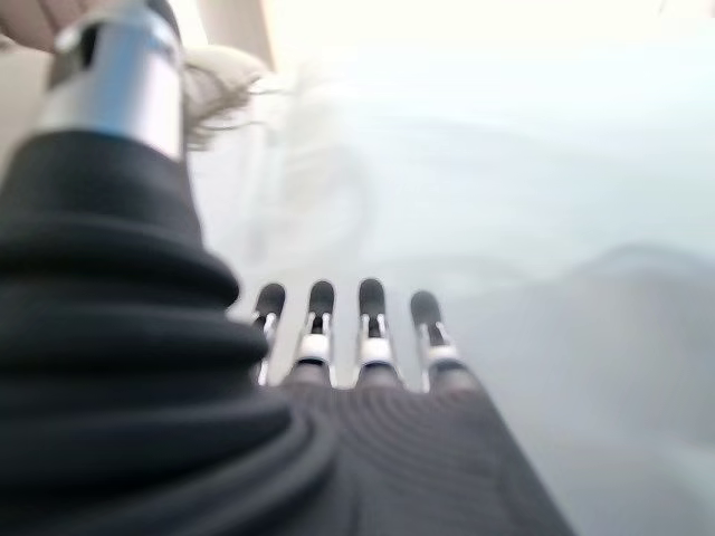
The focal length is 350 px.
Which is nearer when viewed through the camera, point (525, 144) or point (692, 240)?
point (692, 240)

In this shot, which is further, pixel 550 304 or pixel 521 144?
pixel 521 144

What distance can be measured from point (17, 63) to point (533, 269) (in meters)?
0.90

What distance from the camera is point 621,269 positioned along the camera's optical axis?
230 millimetres

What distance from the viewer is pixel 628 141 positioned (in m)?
0.31

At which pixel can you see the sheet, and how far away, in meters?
(503,201), 0.292 meters

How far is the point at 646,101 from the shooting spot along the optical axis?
0.33 metres

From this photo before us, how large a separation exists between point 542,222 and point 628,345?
0.09 metres

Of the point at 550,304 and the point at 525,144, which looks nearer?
the point at 550,304

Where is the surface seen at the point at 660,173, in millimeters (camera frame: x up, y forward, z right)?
(55, 283, 254)

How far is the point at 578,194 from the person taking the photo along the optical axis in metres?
0.29

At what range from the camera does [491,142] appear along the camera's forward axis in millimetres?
353

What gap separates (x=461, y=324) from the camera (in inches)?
9.30

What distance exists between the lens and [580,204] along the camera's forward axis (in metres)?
0.28

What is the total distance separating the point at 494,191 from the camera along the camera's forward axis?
0.30 meters

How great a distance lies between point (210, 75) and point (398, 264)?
41.25 inches

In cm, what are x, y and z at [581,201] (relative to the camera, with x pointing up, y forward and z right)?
(3.4, 28.9, 19.7)

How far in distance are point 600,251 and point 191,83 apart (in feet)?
3.35
